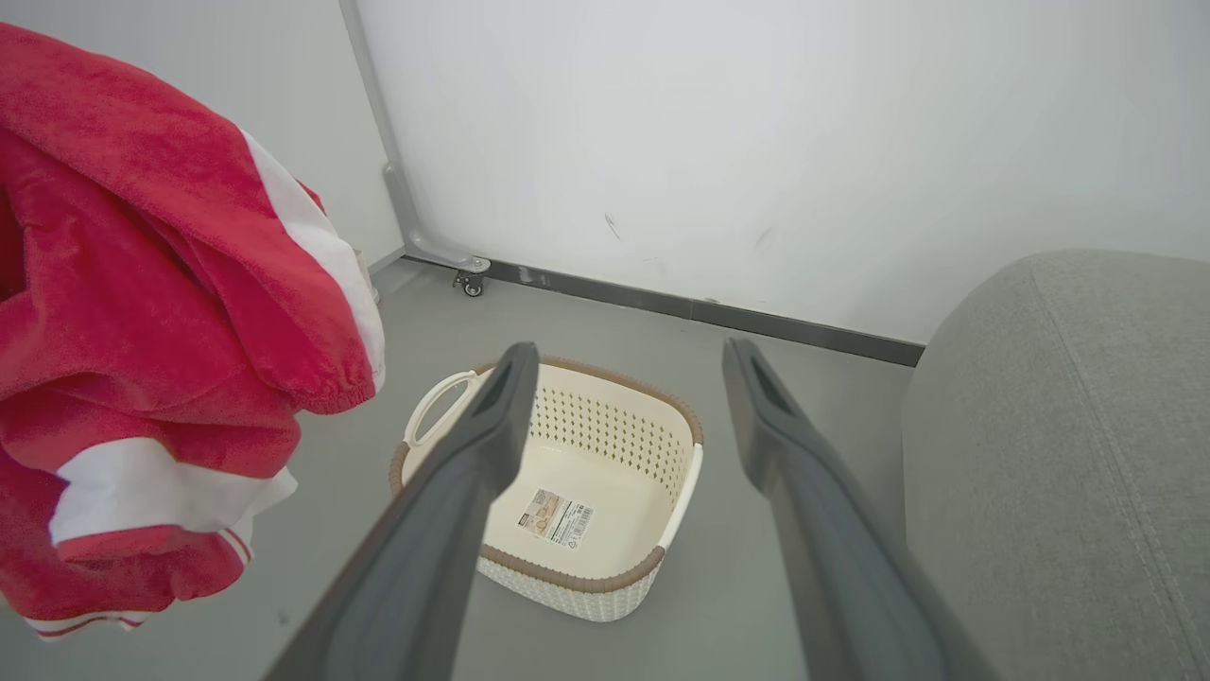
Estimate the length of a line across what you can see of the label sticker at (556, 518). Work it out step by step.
Actual size ≈ 7.6 cm
Edges: (528, 507), (585, 530)
Size in the image = √((585 − 528)² + (530 − 507)²) = 61 px
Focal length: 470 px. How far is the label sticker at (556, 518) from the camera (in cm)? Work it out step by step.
Distance from the camera = focal length × actual size / size in the image = 470 × 7.6 / 61 = 58.6 cm
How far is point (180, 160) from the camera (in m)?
0.17
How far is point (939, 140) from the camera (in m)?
0.55
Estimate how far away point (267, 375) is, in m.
0.19
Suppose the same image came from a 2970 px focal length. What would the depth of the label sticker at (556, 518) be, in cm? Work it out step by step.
Distance from the camera = focal length × actual size / size in the image = 2970 × 7.6 / 61 = 370.0 cm
